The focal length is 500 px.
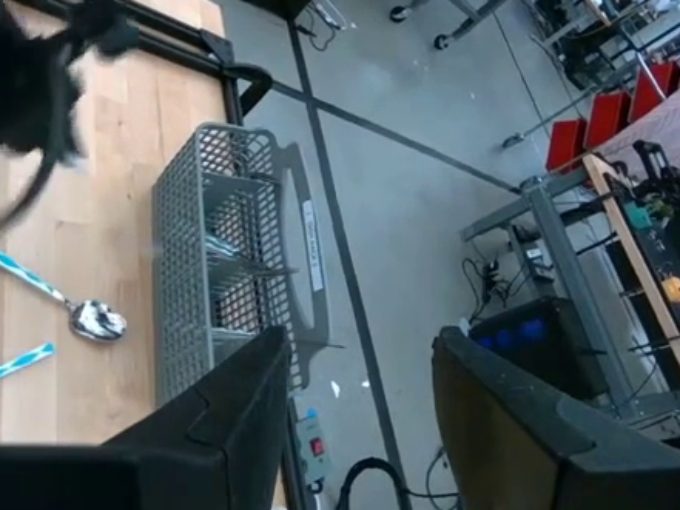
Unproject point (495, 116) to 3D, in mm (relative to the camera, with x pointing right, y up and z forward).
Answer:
(1314, 1176, 4294)

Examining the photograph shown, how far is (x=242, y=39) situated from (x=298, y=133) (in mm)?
544

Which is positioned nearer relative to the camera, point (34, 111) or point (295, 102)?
point (34, 111)

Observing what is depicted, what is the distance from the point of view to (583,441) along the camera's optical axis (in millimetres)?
62

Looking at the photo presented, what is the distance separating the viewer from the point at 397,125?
10.074 ft

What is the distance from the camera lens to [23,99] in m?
0.282

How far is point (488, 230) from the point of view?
2.926 meters

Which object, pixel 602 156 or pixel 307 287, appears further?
pixel 602 156

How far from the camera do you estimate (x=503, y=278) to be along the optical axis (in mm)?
2917

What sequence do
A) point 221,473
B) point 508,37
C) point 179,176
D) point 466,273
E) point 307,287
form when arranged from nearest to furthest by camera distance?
point 221,473 → point 307,287 → point 179,176 → point 466,273 → point 508,37

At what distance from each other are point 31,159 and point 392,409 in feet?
5.520

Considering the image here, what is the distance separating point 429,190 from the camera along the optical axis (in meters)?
2.976

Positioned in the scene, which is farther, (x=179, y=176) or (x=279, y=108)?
(x=279, y=108)

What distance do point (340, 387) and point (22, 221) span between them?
1452mm

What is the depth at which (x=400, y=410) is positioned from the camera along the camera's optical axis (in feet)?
6.515

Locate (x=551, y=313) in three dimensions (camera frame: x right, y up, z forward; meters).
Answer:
(0.945, -0.264, 2.279)

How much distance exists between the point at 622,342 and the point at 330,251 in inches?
57.89

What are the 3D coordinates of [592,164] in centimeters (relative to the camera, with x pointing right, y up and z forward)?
(124.5, 44.9, 251.8)

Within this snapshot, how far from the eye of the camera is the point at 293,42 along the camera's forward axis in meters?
2.690

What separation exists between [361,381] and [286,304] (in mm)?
1465

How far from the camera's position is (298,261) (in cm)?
51.9

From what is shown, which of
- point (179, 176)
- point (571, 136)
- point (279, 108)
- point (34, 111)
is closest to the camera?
point (34, 111)

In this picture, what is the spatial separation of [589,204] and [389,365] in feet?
4.548
